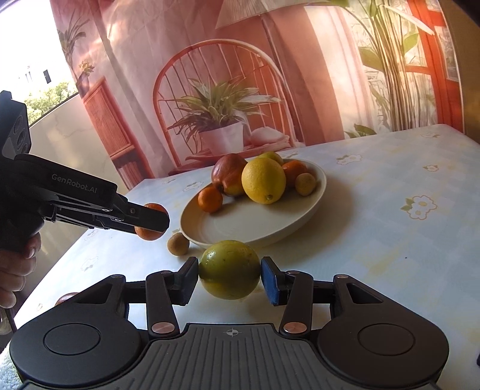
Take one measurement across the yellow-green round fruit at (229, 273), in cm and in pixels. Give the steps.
Actual span: about 3.9 cm
Opposite edges: (229, 240), (229, 300)
Span in the image = 300 - 240 = 60 px
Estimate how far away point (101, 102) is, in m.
0.656
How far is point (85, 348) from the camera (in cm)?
4.1
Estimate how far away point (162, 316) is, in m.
0.064
